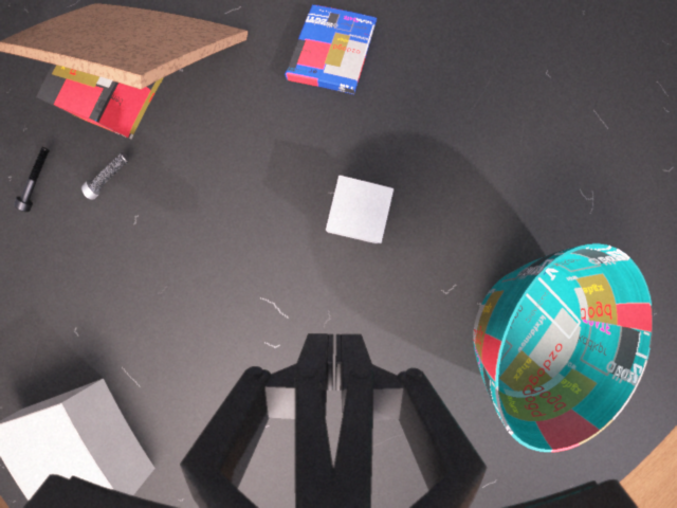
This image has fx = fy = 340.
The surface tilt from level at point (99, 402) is 90 degrees.
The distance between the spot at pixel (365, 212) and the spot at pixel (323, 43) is 4 inches.
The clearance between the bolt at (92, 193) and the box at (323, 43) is 4 inches.
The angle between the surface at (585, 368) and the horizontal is 75 degrees.
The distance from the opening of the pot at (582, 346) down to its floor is 2 inches.
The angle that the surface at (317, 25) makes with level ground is 0 degrees.
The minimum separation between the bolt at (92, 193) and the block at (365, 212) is 5 inches.
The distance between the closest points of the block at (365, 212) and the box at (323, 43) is 2 inches.
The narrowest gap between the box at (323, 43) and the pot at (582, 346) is 5 inches.
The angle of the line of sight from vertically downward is 2 degrees.
